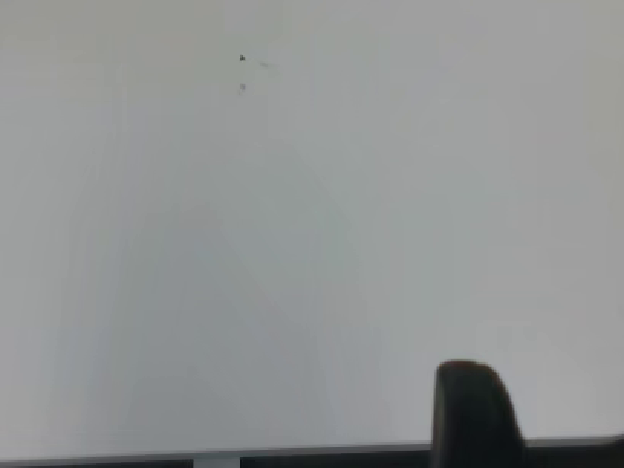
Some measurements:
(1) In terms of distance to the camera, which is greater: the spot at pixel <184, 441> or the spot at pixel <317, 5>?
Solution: The spot at pixel <317, 5>
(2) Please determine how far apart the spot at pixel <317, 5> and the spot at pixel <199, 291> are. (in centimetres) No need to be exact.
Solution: Approximately 20 cm
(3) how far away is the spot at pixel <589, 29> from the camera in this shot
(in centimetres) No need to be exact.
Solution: Approximately 57 cm
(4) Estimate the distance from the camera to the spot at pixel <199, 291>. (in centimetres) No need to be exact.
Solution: Approximately 51 cm
